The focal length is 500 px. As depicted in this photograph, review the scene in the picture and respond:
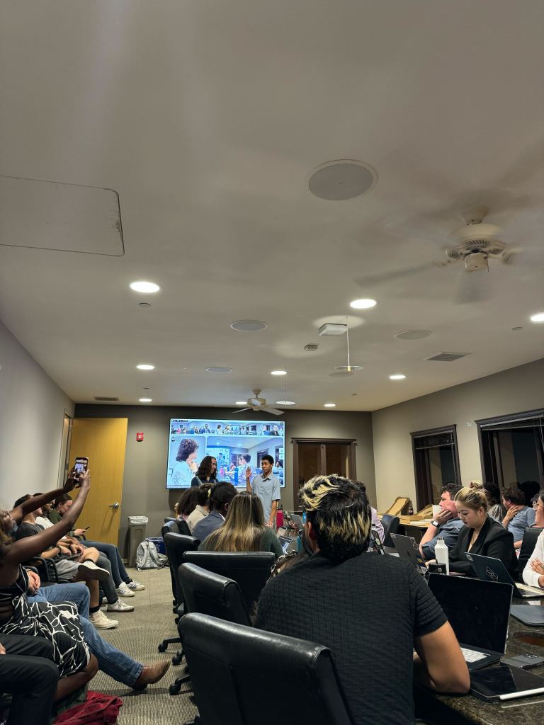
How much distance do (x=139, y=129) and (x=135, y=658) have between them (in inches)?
144

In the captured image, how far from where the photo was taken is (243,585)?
2.43 metres

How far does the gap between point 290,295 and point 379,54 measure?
7.31ft

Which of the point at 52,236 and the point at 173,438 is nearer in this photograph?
the point at 52,236

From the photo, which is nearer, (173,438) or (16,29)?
(16,29)

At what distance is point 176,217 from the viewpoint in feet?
8.87

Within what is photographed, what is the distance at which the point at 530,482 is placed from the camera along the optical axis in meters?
6.20

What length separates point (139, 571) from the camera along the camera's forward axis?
315 inches

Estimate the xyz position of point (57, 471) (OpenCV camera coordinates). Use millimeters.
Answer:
(-3223, 1641, 7535)

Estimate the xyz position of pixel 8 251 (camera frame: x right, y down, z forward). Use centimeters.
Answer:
(-161, -68, 307)

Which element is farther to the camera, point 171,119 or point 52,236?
point 52,236

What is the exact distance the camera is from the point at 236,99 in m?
1.88

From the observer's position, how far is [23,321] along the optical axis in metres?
4.40

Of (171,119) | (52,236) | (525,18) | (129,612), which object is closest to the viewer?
(525,18)

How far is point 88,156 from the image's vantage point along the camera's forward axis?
2.20 m

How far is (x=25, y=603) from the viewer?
2455mm

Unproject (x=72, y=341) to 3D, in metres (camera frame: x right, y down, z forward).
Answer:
(-2.01, -0.21, 5.08)

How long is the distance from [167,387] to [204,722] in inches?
266

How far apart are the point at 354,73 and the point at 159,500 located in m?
8.58

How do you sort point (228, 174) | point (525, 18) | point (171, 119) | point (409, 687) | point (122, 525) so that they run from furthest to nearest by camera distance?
point (122, 525) > point (228, 174) > point (171, 119) > point (525, 18) > point (409, 687)

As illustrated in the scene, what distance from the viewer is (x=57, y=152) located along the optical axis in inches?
85.6

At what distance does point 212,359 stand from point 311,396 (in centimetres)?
295

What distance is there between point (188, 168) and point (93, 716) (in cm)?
284
